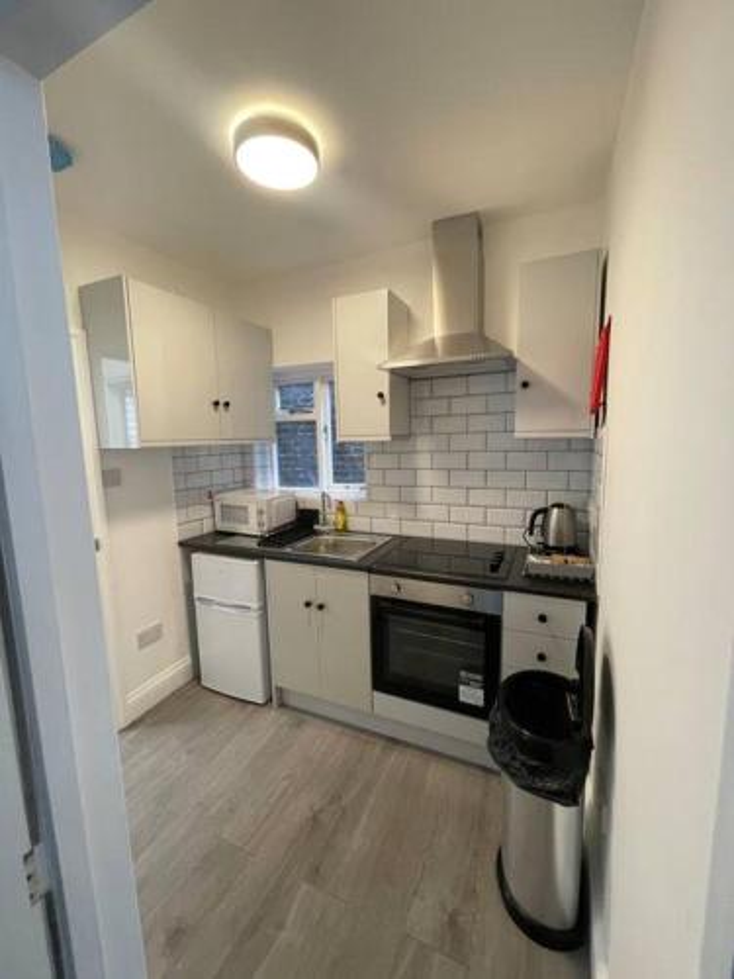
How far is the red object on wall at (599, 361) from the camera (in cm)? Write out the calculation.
Endpoints: (608, 318), (596, 416)
True size ≈ 35.4 cm
Size in pixels = √((608 − 596)² + (416 − 318)²) = 99 px
Focal length ≈ 410 px
Distance from the camera = focal length × true size ÷ size in pixels = 410 × 35.4 ÷ 99 = 146.6 cm
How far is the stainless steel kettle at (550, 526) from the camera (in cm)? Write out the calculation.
Endpoints: (523, 533), (577, 533)
True size ≈ 25.3 cm
Size in pixels = 577 − 523 = 54 px
Distance from the camera = focal length × true size ÷ size in pixels = 410 × 25.3 ÷ 54 = 192.1 cm
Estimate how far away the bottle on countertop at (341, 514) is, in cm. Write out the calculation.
Endpoints: (340, 500), (340, 532)
True size ≈ 20.8 cm
Size in pixels = 532 − 500 = 32 px
Distance from the camera = focal length × true size ÷ size in pixels = 410 × 20.8 ÷ 32 = 266.5 cm
